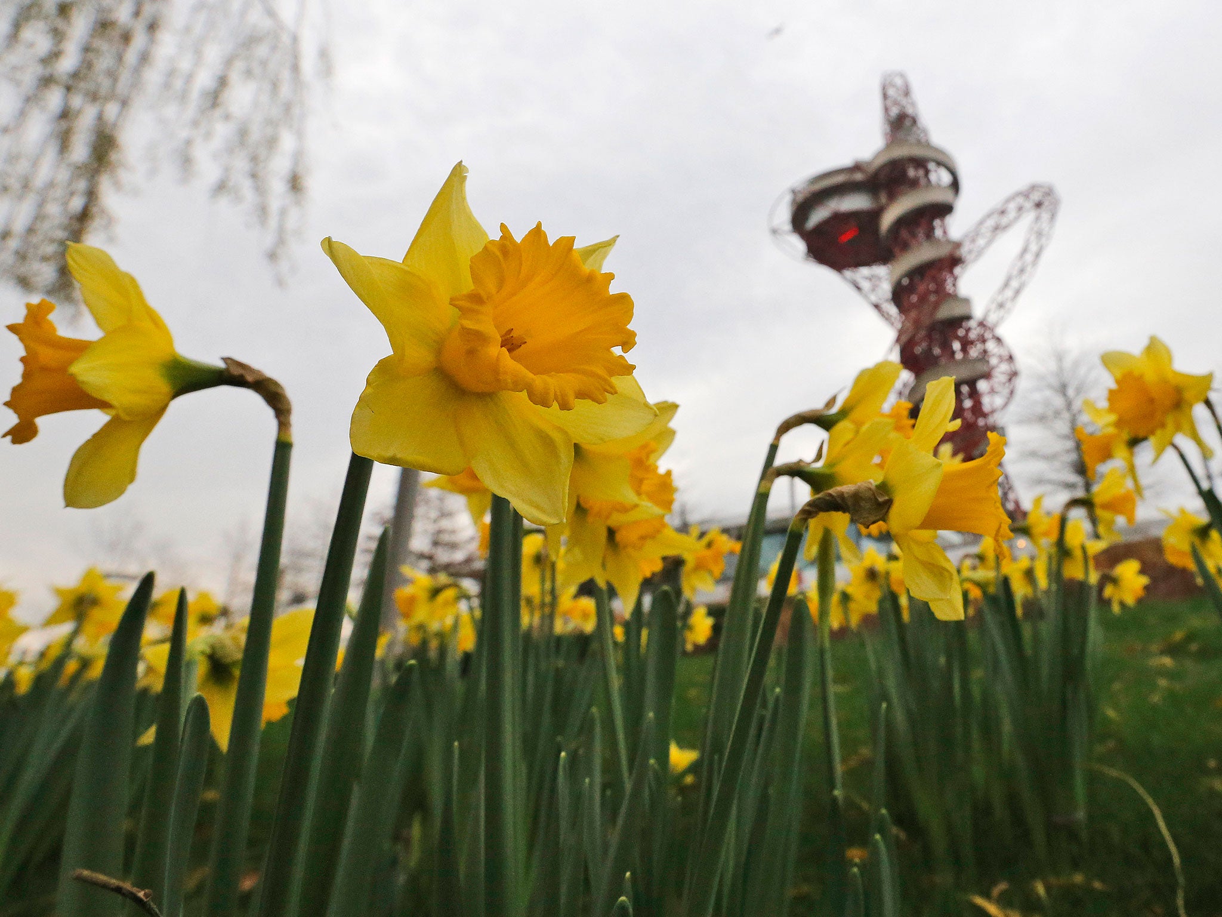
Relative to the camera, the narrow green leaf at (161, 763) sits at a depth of 334 millimeters.
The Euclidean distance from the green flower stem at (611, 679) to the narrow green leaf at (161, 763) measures 253 millimeters.
